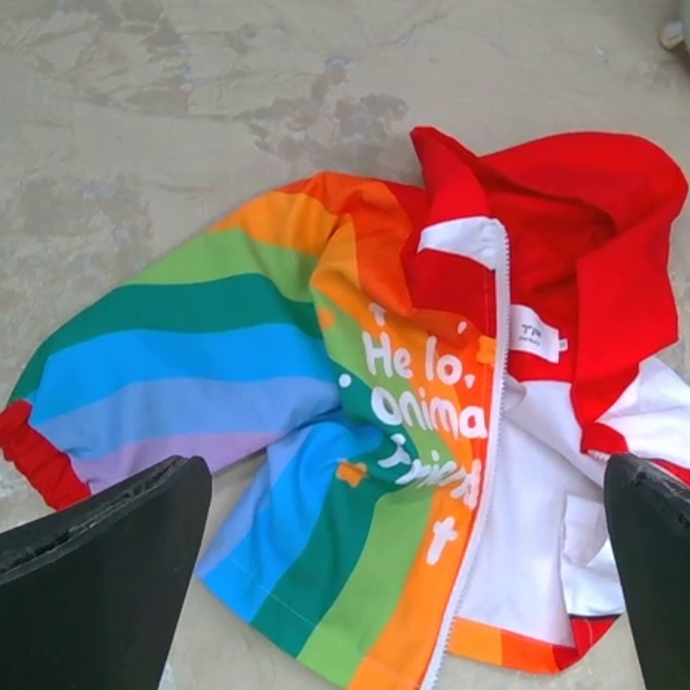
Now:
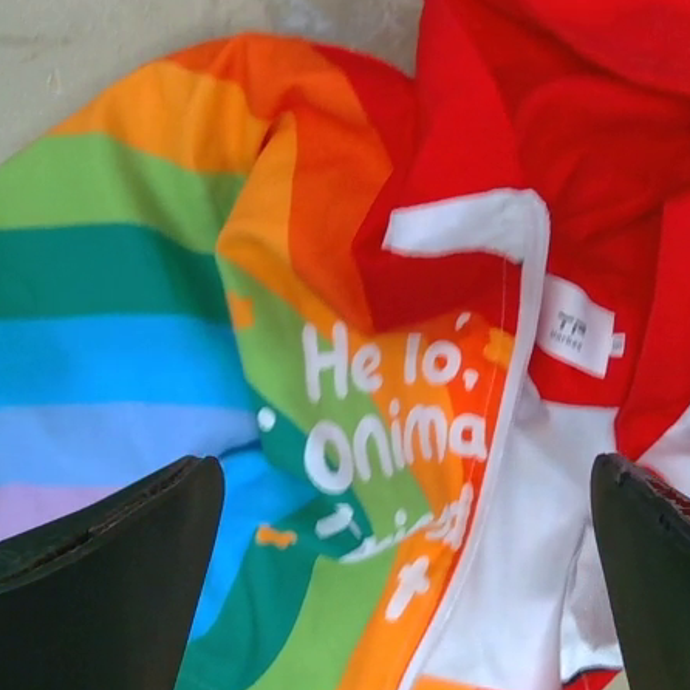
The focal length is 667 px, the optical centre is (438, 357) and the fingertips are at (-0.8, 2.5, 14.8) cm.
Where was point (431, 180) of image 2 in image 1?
[442, 213]
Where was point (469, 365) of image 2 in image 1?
[468, 370]
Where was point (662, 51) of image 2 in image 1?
[560, 180]
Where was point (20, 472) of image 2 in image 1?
[184, 422]
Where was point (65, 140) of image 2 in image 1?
[214, 233]
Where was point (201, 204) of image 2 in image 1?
[294, 271]
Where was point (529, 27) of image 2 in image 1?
[484, 171]
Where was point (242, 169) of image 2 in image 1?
[318, 249]
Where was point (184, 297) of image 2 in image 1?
[289, 317]
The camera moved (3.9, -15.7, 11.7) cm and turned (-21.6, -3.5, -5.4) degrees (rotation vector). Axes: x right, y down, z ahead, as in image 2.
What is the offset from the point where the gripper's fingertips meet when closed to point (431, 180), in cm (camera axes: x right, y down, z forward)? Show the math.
Match in image 1: (442, 213)
Lens distortion: small
Without the rotation = (442, 213) rotated by (21.6, 3.5, 5.4) degrees = (517, -86)
Disparity in y = -86 − 180 = -266 px
Pixels from centre = -86 − 357 = -443 px
Depth = (focal length × move down − pixels from centre × move ahead) / disparity = (667 × (-15.7) − (-443) × 11.7) / (-266) = (-10471.9 − (-5183.1)) / (-266) = -5288.8 / (-266) = 19.9 cm
Right of the camera = (x − centre x) × depth / focal length = (431 − 438) × 19.9 / 667 = -0.2 cm
Down from the camera = (y − centre y) × depth / focal length = (180 − 357) × 19.9 / 667 = -5.3 cm
From the fingertips = (right, down, depth) − fingertips = (-0.2, -5.3, 19.9) − (-0.8, 2.5, 14.8) = (0.6, -7.8, 5.1) cm
Between the fingers? no
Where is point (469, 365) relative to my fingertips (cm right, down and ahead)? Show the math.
Match in image 1: (468, 370)
Lens distortion: small
Without the rotation = (468, 370) rotated by (21.6, 3.5, 5.4) degrees = (524, 113)
Disparity in y = 113 − 365 = -252 px
Pixels from centre = 113 − 357 = -244 px
Depth = (focal length × move down − pixels from centre × move ahead) / disparity = (667 × (-15.7) − (-244) × 11.7) / (-252) = (-10471.9 − (-2854.8)) / (-252) = -7617.1 / (-252) = 30.2 cm
Right of the camera = (x − centre x) × depth / focal length = (469 − 438) × 30.2 / 667 = 1.4 cm
Down from the camera = (y − centre y) × depth / focal length = (365 − 357) × 30.2 / 667 = 0.4 cm
From the fingertips = (right, down, depth) − fingertips = (1.4, 0.4, 30.2) − (-0.8, 2.5, 14.8) = (2.2, -2.1, 15.4) cm
Between the fingers? no
